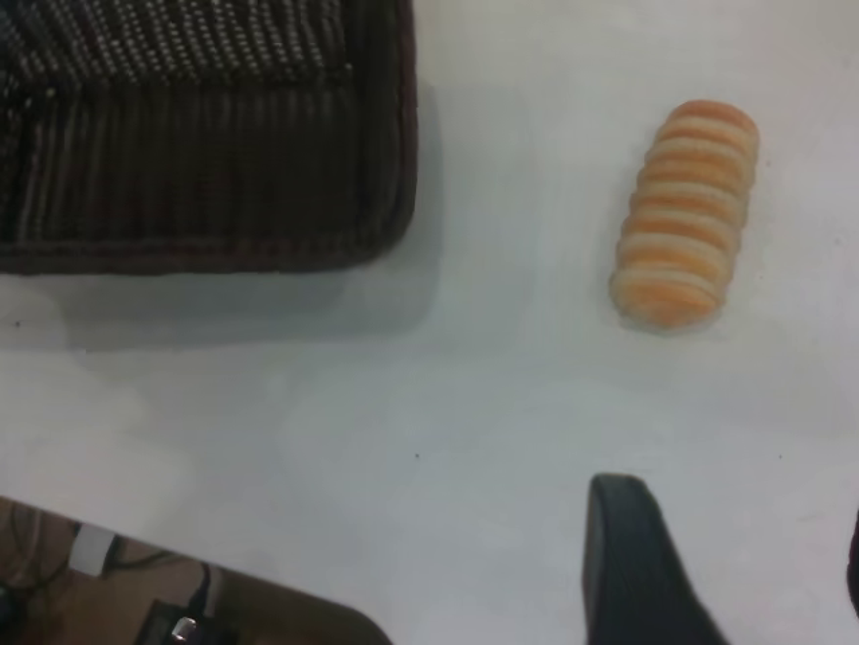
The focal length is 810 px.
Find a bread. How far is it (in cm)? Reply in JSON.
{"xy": [685, 211], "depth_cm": 45.5}
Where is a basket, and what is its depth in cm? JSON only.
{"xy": [201, 160], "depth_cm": 53.7}
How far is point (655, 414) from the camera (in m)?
0.45
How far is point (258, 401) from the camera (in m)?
0.48
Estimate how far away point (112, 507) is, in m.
0.46
